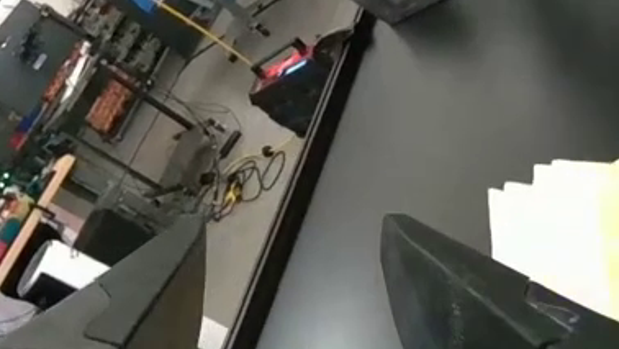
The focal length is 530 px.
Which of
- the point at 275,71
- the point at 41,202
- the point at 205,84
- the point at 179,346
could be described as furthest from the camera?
the point at 205,84

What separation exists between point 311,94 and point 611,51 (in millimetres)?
1870

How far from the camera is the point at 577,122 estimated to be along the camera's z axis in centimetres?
39.6

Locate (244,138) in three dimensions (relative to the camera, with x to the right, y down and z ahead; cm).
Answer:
(-41.0, -22.5, 327.5)

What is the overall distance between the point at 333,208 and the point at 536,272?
0.268 m

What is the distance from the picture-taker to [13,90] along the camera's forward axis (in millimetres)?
2860

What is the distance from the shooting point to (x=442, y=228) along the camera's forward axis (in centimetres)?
44.0

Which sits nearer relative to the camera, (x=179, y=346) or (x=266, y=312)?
(x=179, y=346)

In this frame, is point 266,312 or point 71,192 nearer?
point 266,312

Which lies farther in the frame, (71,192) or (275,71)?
(71,192)

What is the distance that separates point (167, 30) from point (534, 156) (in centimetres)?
462.2

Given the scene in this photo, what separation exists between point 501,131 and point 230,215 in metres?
2.478

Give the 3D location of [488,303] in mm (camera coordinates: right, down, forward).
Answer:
(23, 16, 72)

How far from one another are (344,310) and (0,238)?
269.9 centimetres

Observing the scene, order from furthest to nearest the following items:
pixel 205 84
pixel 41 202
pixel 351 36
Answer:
pixel 205 84 → pixel 41 202 → pixel 351 36

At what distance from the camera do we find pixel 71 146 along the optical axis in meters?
3.168

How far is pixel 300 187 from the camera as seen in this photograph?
62.4 cm

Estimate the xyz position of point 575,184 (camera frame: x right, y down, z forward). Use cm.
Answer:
(15.3, 0.5, 32.9)

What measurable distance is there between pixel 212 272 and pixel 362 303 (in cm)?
229.3

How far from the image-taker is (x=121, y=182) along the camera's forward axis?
3289 mm

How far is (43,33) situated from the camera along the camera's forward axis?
2966 millimetres

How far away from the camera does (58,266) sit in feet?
4.116

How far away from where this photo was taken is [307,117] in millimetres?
2399
